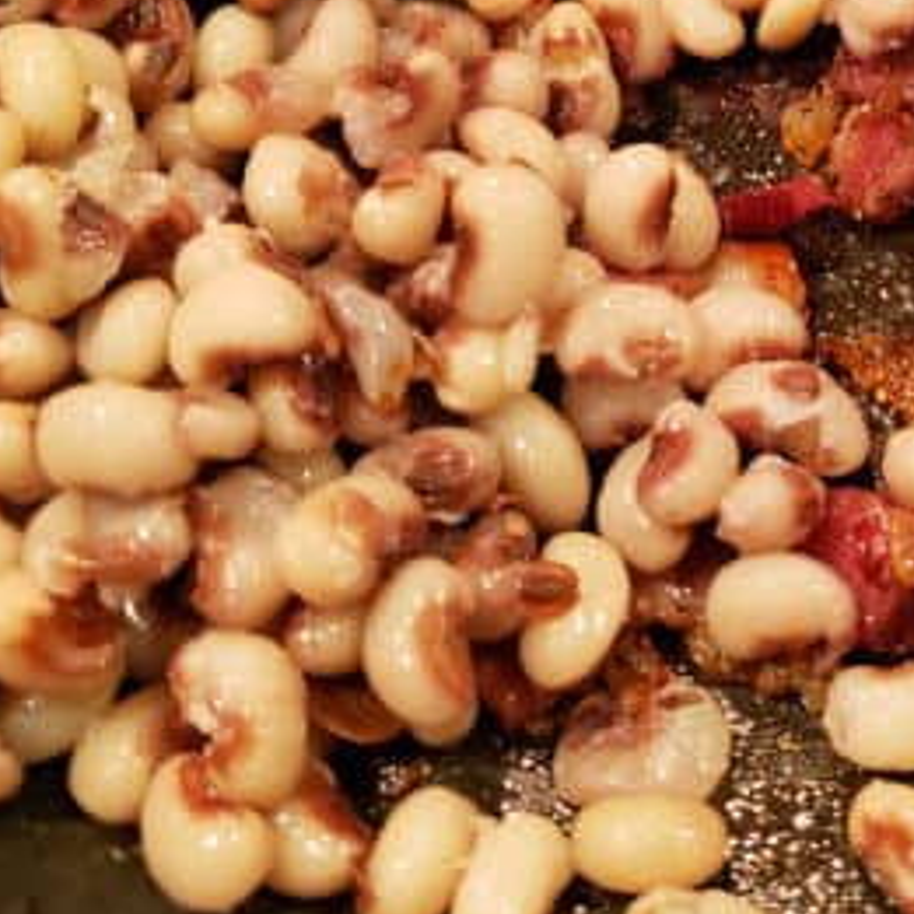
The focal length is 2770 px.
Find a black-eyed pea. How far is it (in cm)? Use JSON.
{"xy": [421, 649], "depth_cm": 19.6}
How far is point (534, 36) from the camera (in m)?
0.235
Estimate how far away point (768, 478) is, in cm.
20.7
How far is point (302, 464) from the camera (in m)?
0.204
